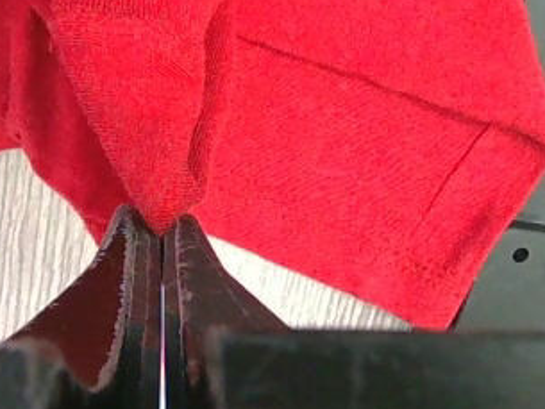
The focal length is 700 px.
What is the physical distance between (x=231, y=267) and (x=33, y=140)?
0.313 feet

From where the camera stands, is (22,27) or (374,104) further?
(374,104)

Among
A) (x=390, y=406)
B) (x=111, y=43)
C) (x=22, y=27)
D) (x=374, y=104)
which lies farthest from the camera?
(x=374, y=104)

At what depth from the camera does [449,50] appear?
9.24 inches

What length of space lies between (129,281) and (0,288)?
162mm

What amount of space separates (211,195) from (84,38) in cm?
10.2

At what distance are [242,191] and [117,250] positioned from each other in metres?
0.13

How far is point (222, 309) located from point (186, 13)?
0.09 metres

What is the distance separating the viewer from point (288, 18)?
0.720 ft

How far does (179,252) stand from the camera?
114 mm

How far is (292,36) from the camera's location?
0.22 metres

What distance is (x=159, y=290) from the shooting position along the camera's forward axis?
0.10 m

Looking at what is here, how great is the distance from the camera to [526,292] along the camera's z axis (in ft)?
0.94

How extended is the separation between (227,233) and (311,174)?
0.04 m

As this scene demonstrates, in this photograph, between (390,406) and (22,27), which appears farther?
(22,27)

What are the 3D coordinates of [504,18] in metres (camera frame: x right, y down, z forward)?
(0.074, -0.060, 0.233)

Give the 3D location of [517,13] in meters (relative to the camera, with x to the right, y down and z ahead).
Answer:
(0.078, -0.062, 0.232)

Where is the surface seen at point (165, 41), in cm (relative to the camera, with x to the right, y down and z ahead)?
(-2.4, -3.6, 15.3)

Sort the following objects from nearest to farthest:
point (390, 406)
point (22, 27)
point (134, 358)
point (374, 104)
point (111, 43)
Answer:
point (390, 406) → point (134, 358) → point (111, 43) → point (22, 27) → point (374, 104)

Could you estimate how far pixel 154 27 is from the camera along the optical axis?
0.15 m

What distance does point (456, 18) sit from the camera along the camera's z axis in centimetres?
23.1

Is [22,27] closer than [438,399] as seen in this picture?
No

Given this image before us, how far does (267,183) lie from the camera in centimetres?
24.5
